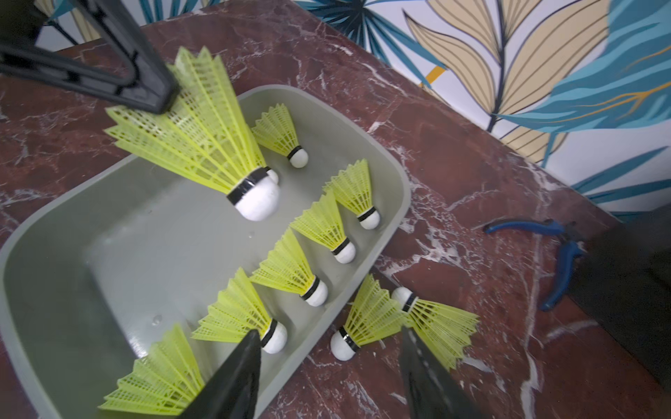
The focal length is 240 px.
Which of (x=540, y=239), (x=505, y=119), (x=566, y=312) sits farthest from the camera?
(x=505, y=119)

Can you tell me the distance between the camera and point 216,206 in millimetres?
301

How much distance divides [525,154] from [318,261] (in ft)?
1.47

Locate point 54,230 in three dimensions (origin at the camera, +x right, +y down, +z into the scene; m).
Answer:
(-0.260, 0.022, 0.222)

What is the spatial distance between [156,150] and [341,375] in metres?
0.24

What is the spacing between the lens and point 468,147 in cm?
41.4

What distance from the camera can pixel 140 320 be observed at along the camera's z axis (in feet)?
0.77

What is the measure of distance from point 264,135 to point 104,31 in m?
0.23

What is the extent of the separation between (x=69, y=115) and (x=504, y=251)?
2.127 ft

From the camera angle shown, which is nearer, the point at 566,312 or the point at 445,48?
the point at 566,312

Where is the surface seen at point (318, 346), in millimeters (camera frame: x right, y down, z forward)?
(-12, 136, 244)

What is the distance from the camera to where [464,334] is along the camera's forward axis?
215 mm

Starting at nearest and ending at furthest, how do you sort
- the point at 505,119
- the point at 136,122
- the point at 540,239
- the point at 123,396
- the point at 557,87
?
the point at 136,122 < the point at 123,396 < the point at 540,239 < the point at 557,87 < the point at 505,119

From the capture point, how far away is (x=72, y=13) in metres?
0.44

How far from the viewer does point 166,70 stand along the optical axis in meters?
0.10

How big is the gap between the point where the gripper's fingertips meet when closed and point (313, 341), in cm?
11.0

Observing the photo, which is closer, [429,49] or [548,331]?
[548,331]

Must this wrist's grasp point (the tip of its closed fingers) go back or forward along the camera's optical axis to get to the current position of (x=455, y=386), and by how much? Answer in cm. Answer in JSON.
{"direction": "back", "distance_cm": 3.0}

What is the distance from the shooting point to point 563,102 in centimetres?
37.5

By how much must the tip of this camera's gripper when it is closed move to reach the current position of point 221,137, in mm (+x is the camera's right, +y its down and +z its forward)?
(-56, -83, 24)

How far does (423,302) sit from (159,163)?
0.838 feet

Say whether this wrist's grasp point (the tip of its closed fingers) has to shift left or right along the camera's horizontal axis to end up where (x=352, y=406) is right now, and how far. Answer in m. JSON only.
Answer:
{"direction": "right", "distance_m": 0.021}

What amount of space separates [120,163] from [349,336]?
11.29 inches

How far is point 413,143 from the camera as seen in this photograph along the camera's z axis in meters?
0.40

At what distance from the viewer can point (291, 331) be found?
0.24 metres

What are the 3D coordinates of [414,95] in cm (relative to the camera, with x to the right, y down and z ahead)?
(16.7, -20.4, 46.4)

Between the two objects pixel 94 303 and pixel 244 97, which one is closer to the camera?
pixel 94 303
